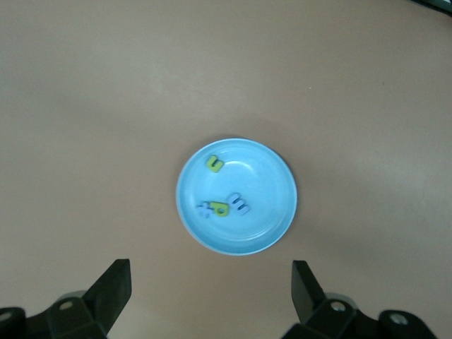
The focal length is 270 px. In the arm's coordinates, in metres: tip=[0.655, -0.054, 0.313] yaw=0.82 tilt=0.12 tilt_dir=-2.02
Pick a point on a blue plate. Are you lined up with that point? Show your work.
Blue plate: pixel (236, 196)
Where the gripper would land: (243, 186)
Gap right in the picture ≈ -0.010 m
Gap up in the picture ≈ -0.017 m
Picture right, in the arm's axes = (cos(yaw), sin(yaw)) = (cos(0.82), sin(0.82)) = (0.682, 0.731)
Picture up, in the arm's axes = (-sin(yaw), cos(yaw)) = (-0.731, 0.682)
Move = gap right × picture right + gap up × picture up = -0.010 × (0.682, 0.731) + (-0.017) × (-0.731, 0.682) = (0.006, -0.019) m
Goal = tip + move = (0.655, -0.054) + (0.006, -0.019) = (0.661, -0.073) m
Length of the move = √(0.006² + (-0.019)²) = 0.01992 m
Lined up (within 0.02 m)? 0.01992 < 0.02, so yes
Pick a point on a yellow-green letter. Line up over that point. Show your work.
Yellow-green letter: pixel (215, 165)
Where the gripper would land: (243, 186)
Gap right in the picture ≈ -0.046 m
Gap up in the picture ≈ 0.036 m
Picture right, in the arm's axes = (cos(yaw), sin(yaw)) = (cos(0.82), sin(0.82)) = (0.682, 0.731)
Picture up, in the arm's axes = (-sin(yaw), cos(yaw)) = (-0.731, 0.682)
Move = gap right × picture right + gap up × picture up = -0.046 × (0.682, 0.731) + 0.036 × (-0.731, 0.682) = (-0.058, -0.009) m
Goal = tip + move = (0.655, -0.054) + (-0.058, -0.009) = (0.597, -0.063) m
Length of the move = √((-0.058)² + (-0.009)²) = 0.059 m
Lined up already (within 0.02 m)? 0.059 ≥ 0.02, so no
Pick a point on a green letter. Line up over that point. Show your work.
Green letter: pixel (222, 210)
Where the gripper would land: (243, 186)
Gap right in the picture ≈ -0.037 m
Gap up in the picture ≈ -0.043 m
Picture right, in the arm's axes = (cos(yaw), sin(yaw)) = (cos(0.82), sin(0.82)) = (0.682, 0.731)
Picture up, in the arm's axes = (-sin(yaw), cos(yaw)) = (-0.731, 0.682)
Move = gap right × picture right + gap up × picture up = -0.037 × (0.682, 0.731) + (-0.043) × (-0.731, 0.682) = (0.006, -0.056) m
Goal = tip + move = (0.655, -0.054) + (0.006, -0.056) = (0.661, -0.110) m
Length of the move = √(0.006² + (-0.056)²) = 0.056 m
Lined up already (within 0.02 m)? 0.056 ≥ 0.02, so no
